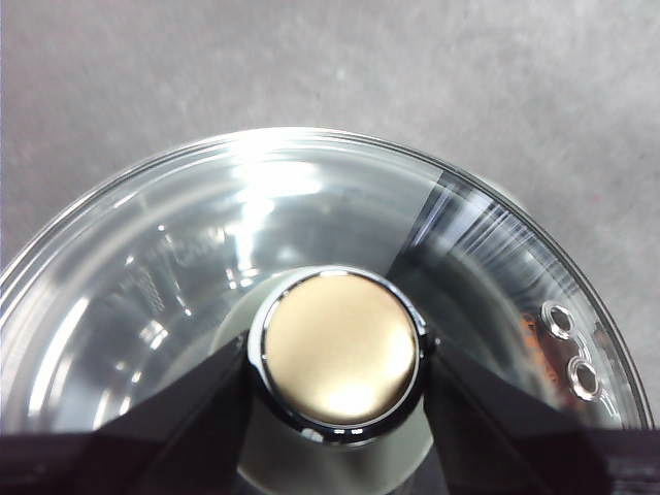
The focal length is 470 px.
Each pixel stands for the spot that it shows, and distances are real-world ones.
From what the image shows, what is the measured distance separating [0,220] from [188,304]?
244 millimetres

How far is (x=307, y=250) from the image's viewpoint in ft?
0.68

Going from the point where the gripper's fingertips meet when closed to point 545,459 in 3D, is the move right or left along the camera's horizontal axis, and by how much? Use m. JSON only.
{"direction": "right", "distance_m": 0.029}

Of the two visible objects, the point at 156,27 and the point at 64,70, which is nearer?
the point at 64,70

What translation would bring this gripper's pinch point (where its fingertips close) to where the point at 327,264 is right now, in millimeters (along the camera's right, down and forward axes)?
(-4, -20, 74)

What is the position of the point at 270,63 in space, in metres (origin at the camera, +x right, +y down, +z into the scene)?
(-0.067, -0.184, 0.468)

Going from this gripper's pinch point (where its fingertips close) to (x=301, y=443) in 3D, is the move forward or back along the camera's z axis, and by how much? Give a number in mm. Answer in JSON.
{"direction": "back", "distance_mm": 23}

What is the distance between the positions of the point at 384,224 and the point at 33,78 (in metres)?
0.39

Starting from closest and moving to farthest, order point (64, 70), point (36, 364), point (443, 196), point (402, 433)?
point (402, 433)
point (36, 364)
point (443, 196)
point (64, 70)

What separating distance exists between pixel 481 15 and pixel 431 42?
0.288 ft

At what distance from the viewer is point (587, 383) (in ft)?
0.57

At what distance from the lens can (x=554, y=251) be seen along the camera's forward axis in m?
0.19

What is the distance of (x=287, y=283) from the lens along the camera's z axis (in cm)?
11.3

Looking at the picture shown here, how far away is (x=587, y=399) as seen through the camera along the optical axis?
0.17 meters

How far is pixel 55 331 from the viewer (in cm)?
17.3

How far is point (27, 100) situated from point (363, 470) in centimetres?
44.2

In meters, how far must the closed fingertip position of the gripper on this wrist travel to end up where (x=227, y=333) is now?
0.03

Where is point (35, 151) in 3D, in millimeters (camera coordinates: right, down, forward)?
(-246, -79, 384)

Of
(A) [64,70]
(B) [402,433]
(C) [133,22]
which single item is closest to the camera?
(B) [402,433]

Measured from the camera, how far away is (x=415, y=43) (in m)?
0.51

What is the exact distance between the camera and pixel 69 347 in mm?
177

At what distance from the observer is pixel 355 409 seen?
0.10 meters

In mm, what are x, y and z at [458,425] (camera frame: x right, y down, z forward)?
(25, 36, 96)

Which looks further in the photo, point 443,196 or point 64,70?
point 64,70

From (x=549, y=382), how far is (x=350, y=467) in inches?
4.08

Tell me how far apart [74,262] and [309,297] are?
0.365 ft

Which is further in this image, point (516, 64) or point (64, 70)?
point (516, 64)
